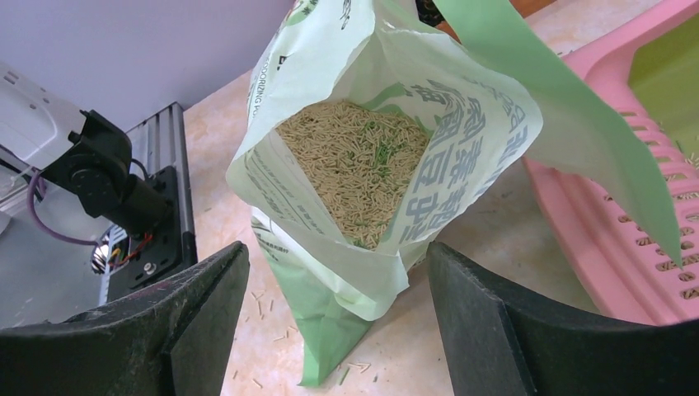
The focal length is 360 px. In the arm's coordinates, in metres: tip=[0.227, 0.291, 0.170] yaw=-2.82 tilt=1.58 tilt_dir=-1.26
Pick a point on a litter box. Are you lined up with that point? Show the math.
Litter box: at (641, 285)
Going straight down, the gripper lands at: (417, 360)
Offset right in the image ≈ 0.119 m
Offset up in the image ≈ -0.009 m (measured parallel to the ground, though from here the point appears above the landing spot)
Image right, in the arm's axes = (cos(yaw), sin(yaw)) = (cos(-2.82), sin(-2.82)) = (-0.949, -0.316)
Image up, in the arm's axes = (-sin(yaw), cos(yaw)) = (0.316, -0.949)
Move = offset right × image right + offset up × image up = 0.119 × (-0.949, -0.316) + (-0.009) × (0.316, -0.949) = (-0.116, -0.029) m
Goal = tip + move = (0.227, 0.291) + (-0.116, -0.029) = (0.111, 0.262) m
Distance to move = √((-0.116)² + (-0.029)²) = 0.120 m
Lined up (within 0.02 m)? 0.120 ≥ 0.02, so no
